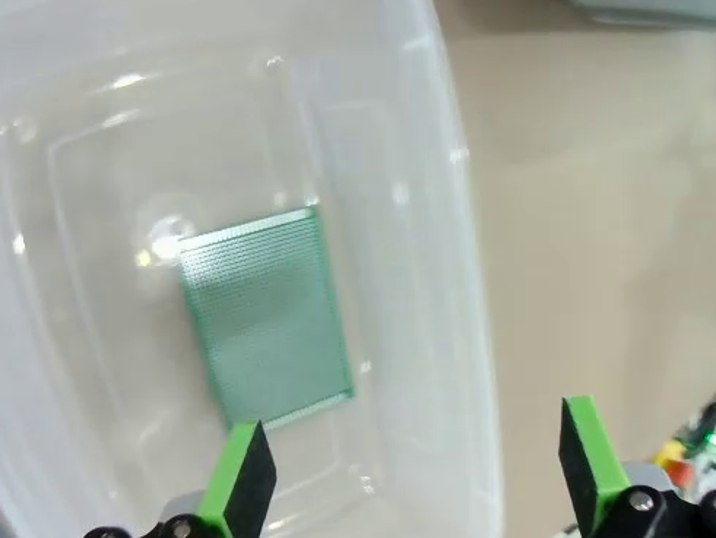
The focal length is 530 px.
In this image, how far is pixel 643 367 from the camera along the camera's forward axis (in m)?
0.471

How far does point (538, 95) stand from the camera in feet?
1.193

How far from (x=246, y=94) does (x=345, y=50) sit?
62 millimetres

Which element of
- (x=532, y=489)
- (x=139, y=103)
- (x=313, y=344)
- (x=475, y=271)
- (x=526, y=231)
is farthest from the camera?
(x=532, y=489)

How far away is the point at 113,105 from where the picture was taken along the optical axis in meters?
0.241

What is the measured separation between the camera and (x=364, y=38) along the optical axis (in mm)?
224

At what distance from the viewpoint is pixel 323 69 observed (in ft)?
0.878

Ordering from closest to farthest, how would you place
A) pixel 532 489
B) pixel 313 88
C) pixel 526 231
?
pixel 313 88, pixel 526 231, pixel 532 489

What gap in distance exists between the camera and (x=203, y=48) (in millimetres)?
255

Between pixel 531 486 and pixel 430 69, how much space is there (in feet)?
1.190

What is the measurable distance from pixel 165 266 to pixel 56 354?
7.6 cm

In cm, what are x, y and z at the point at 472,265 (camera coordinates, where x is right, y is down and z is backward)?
(4.9, -0.2, -22.4)

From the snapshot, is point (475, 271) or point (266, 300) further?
point (266, 300)

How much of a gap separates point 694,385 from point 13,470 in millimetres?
665

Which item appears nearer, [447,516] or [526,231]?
[447,516]

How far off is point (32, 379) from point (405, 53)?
0.242 metres

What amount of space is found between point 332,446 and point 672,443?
0.641 m

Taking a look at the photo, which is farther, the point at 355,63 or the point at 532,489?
the point at 532,489

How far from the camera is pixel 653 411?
49.4 cm

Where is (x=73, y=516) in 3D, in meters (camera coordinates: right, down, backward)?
(-0.164, 0.142, -0.251)

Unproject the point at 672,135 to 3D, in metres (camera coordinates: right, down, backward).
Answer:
(0.312, -0.133, -0.451)

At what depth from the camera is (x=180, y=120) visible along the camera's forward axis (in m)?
0.257

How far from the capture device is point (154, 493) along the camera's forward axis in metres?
0.272
